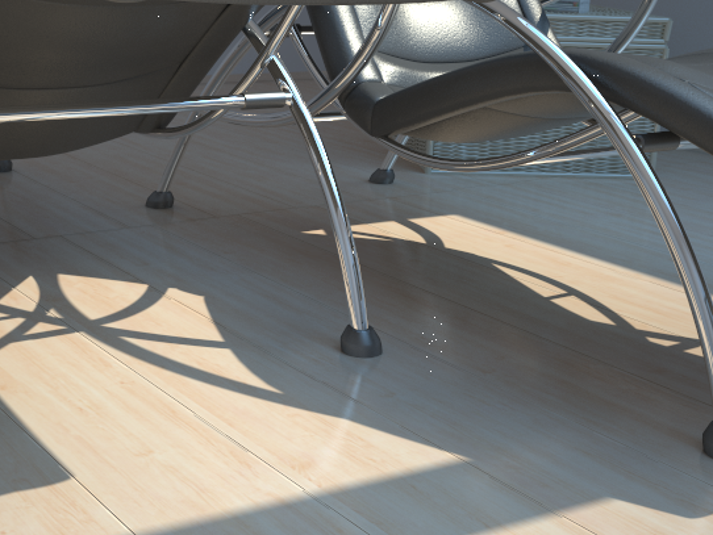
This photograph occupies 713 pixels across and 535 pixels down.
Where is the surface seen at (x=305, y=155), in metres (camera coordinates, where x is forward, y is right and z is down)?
(3.87, -0.17, -0.37)

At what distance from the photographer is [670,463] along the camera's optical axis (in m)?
1.74

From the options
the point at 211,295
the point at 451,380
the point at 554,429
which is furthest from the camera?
the point at 211,295

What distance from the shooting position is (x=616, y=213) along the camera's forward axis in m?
3.29

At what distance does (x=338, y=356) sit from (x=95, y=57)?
0.68 m

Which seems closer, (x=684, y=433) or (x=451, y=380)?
(x=684, y=433)

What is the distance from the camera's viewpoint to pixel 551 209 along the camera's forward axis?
330 centimetres

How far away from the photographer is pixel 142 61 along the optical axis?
84.2 inches

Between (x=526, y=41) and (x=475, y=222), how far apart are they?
1.16 meters

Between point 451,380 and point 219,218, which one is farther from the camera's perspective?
point 219,218

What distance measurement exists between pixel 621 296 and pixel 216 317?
0.88m

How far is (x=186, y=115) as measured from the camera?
15.0 ft

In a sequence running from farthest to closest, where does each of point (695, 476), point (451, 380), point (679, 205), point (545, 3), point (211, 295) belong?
point (679, 205) → point (545, 3) → point (211, 295) → point (451, 380) → point (695, 476)

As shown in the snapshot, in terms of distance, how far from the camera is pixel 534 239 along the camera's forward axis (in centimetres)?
295

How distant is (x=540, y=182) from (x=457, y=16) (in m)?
1.03

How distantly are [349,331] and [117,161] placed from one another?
1.76 metres

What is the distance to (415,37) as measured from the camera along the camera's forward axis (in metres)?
2.64

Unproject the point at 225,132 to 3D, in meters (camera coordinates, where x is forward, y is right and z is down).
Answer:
(4.24, -0.48, -0.50)

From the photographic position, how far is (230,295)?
236cm

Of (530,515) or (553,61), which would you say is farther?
(553,61)

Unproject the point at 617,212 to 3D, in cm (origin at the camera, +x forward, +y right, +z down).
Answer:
(331, 72, -16)

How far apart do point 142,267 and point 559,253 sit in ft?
3.30

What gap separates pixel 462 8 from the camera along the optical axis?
9.08 ft
